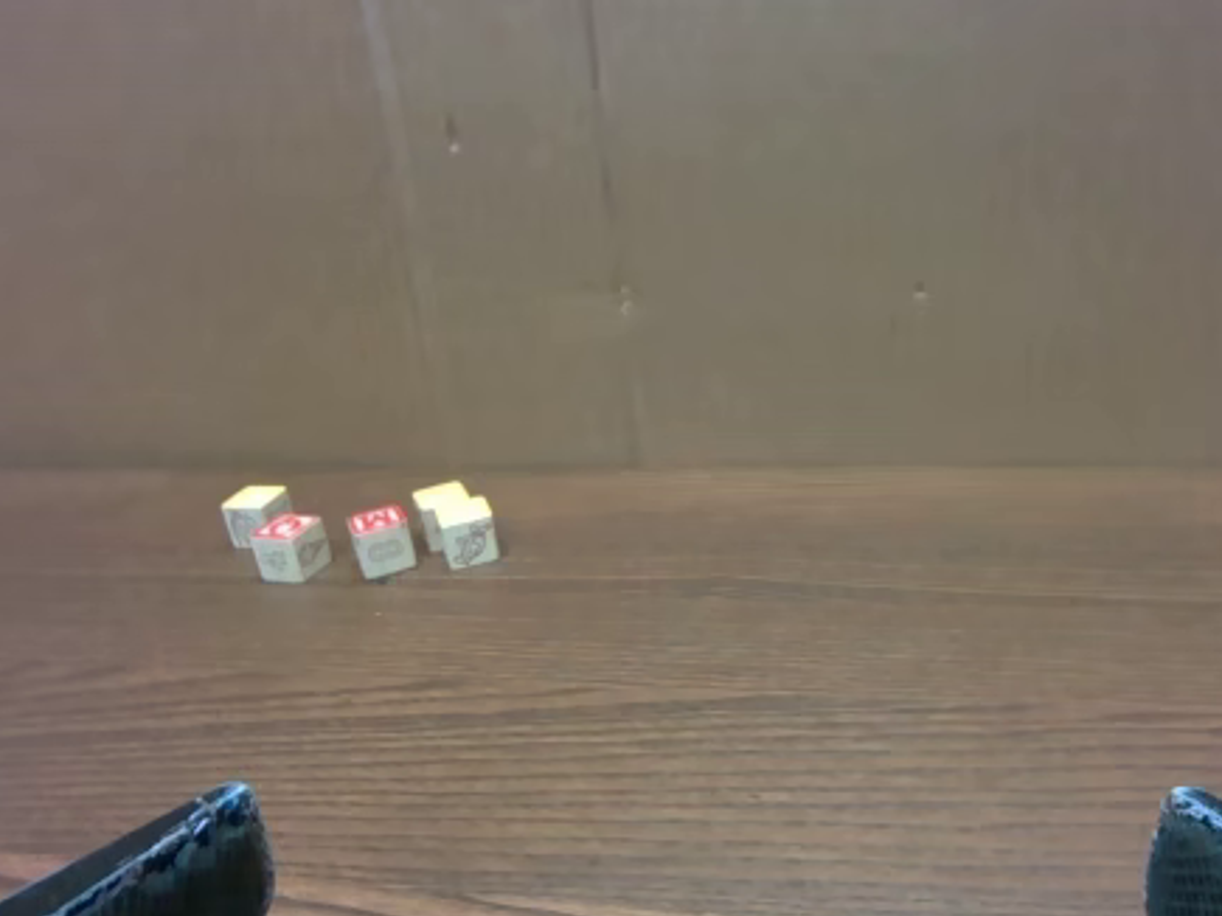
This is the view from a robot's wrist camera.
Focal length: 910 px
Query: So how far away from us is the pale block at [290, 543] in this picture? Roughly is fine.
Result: 53 cm
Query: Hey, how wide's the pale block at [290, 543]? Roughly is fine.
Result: 4 cm
